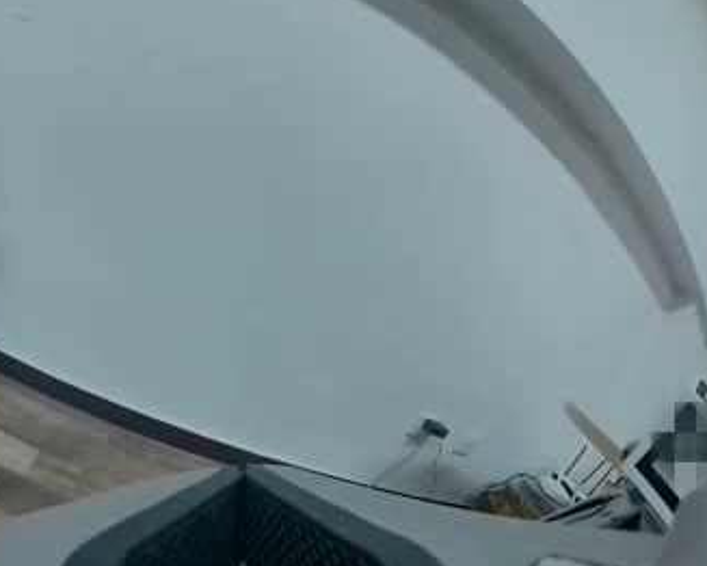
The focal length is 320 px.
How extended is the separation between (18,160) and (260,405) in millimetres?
929

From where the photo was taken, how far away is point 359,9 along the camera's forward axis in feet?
2.188

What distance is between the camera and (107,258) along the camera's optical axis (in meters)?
0.629

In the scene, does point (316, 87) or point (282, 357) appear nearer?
point (316, 87)

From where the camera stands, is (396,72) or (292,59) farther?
(396,72)

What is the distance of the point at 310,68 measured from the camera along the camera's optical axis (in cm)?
67.1

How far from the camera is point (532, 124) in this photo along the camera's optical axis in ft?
2.955

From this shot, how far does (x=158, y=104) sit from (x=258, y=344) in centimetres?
63.4

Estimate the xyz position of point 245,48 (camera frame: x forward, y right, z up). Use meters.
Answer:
(0.612, -0.202, 0.522)

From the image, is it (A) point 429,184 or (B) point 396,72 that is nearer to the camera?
(B) point 396,72

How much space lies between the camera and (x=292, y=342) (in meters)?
0.850

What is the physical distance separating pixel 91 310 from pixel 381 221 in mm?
774

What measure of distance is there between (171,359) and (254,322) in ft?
0.816

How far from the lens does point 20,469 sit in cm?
42.8

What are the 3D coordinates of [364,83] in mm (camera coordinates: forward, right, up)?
(720, 46, 460)

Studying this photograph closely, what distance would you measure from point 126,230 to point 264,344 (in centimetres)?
45.6

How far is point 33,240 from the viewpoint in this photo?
1.798 feet

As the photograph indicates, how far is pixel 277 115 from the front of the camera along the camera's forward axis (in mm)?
677

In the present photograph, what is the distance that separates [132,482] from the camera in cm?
63.0

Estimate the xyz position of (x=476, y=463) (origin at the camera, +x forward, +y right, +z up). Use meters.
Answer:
(1.279, 0.539, -0.718)

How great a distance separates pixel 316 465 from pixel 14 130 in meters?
1.328
